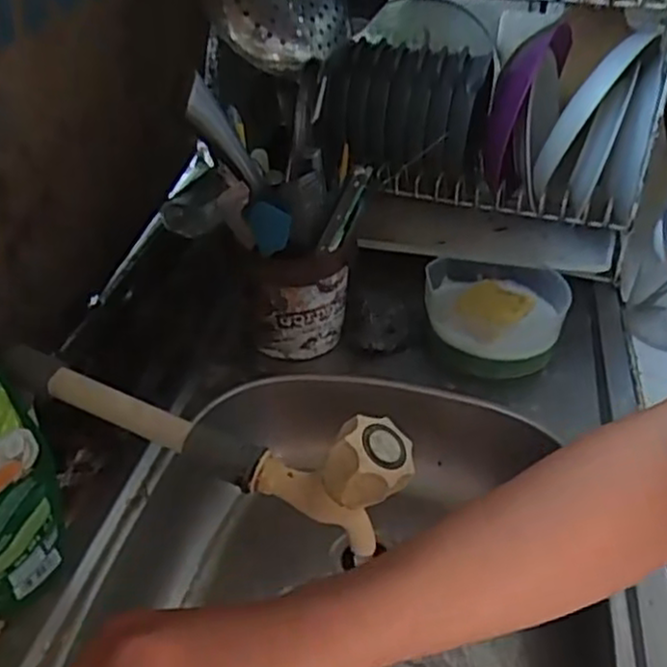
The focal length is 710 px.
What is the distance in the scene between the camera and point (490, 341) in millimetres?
719

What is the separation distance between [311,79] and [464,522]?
47.6 centimetres

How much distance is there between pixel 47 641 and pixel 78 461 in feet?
0.540

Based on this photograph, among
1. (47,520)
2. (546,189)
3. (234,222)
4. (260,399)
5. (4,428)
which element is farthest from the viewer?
(546,189)

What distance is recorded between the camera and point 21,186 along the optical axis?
53.4 centimetres

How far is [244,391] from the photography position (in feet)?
2.337

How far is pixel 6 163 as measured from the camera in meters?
0.515

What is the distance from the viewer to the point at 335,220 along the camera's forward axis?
637 mm

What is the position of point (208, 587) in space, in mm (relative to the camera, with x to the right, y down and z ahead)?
(-115, 235, 655)

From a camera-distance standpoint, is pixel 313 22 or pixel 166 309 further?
pixel 166 309

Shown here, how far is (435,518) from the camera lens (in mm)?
740

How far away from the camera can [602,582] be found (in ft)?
1.134

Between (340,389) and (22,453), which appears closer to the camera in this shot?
(22,453)

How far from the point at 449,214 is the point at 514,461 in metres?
0.324

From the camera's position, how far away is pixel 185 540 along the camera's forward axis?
0.688 m

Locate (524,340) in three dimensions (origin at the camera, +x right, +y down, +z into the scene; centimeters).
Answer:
(19.3, 0.7, 71.5)

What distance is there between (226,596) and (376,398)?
24.0 cm

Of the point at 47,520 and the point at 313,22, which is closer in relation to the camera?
the point at 47,520

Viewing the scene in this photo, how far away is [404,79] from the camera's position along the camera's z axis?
31.65 inches

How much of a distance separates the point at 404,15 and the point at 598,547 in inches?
34.30

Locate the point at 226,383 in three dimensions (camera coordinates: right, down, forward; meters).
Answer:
(-0.108, 0.050, 0.714)

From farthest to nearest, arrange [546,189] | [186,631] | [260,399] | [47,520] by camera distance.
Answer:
[546,189] > [260,399] > [47,520] > [186,631]

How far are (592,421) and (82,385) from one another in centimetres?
47.5
